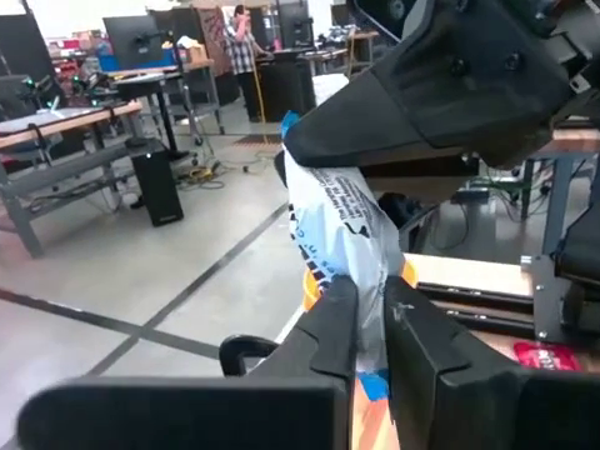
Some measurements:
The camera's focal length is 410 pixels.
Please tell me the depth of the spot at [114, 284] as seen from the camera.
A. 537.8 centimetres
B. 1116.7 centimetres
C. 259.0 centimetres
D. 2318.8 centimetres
C. 259.0 centimetres
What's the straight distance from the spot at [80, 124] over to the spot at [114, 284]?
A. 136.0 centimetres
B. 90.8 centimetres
A. 136.0 centimetres
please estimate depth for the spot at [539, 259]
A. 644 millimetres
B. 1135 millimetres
A. 644 millimetres
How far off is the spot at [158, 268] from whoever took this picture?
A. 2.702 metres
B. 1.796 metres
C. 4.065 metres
A. 2.702 metres
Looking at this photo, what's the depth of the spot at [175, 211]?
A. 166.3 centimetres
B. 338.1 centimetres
B. 338.1 centimetres
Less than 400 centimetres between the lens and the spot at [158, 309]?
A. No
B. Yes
B. Yes
